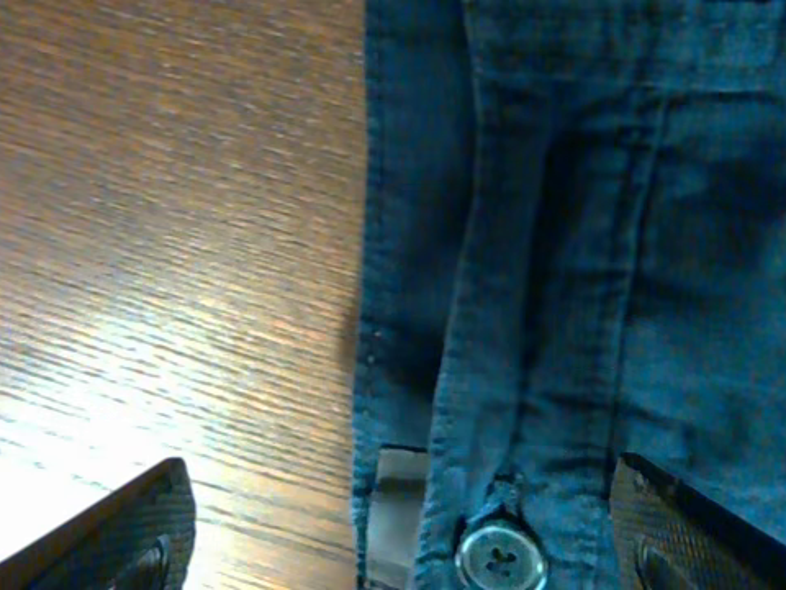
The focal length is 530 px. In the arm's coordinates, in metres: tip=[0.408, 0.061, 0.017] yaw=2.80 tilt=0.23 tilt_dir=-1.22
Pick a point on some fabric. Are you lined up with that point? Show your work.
Fabric: pixel (645, 279)
Spot straight below the gripper: (417, 423)
Gap right in the picture ≈ 0.043 m
Gap up in the picture ≈ 0.033 m
Picture right, in the arm's axes = (cos(yaw), sin(yaw)) = (cos(2.80), sin(2.80)) = (-0.942, 0.335)
Picture up, in the arm's axes = (-sin(yaw), cos(yaw)) = (-0.335, -0.942)
Move = gap right * picture right + gap up * picture up = 0.043 * (-0.942, 0.335) + 0.033 * (-0.335, -0.942) = (-0.052, -0.017) m
Goal = tip + move = (0.408, 0.061) + (-0.052, -0.017) = (0.356, 0.044) m
Distance to move = sqrt((-0.052)^2 + (-0.017)^2) = 0.055 m
Lined up (within 0.02 m)? 0.055 >= 0.02, so no
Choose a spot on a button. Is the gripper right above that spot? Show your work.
Button: pixel (500, 562)
Spot straight below the gripper: (417, 423)
Gap right in the picture ≈ 0.020 m
Gap up in the picture ≈ -0.032 m
Picture right, in the arm's axes = (cos(yaw), sin(yaw)) = (cos(2.80), sin(2.80)) = (-0.942, 0.335)
Picture up, in the arm's axes = (-sin(yaw), cos(yaw)) = (-0.335, -0.942)
Move = gap right * picture right + gap up * picture up = 0.020 * (-0.942, 0.335) + (-0.032) * (-0.335, -0.942) = (-0.008, 0.037) m
Goal = tip + move = (0.408, 0.061) + (-0.008, 0.037) = (0.400, 0.098) m
Distance to move = sqrt((-0.008)^2 + 0.037^2) = 0.038 m
Lined up (within 0.02 m)? 0.038 >= 0.02, so no
